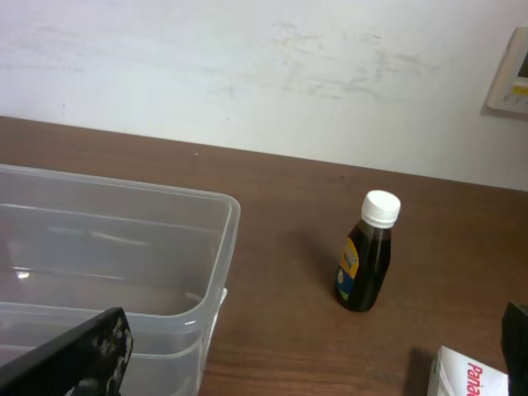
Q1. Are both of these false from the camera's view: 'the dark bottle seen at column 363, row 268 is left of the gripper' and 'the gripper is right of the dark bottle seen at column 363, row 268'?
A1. yes

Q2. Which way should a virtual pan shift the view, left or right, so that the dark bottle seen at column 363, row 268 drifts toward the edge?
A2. left

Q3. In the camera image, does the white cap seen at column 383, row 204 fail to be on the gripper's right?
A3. no

